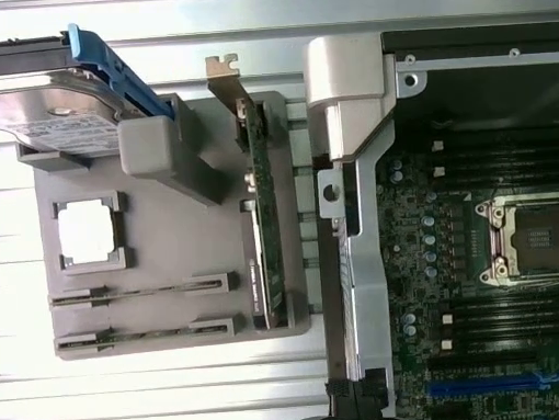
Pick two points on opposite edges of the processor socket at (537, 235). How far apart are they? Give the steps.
Real size ≈ 7.4 cm
Opposite edges: (535, 194), (541, 284)
Size in pixels = √((541 − 535)² + (284 − 194)²) = 90 px
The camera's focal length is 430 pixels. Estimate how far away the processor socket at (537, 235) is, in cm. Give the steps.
Distance from the camera = focal length × real size ÷ size in pixels = 430 × 7.4 ÷ 90 = 35.4 cm
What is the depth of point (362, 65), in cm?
20.1
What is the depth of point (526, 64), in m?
0.205
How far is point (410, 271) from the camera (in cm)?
35.5
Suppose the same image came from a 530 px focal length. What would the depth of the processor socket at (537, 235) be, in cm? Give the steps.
Distance from the camera = focal length × real size ÷ size in pixels = 530 × 7.4 ÷ 90 = 43.6 cm
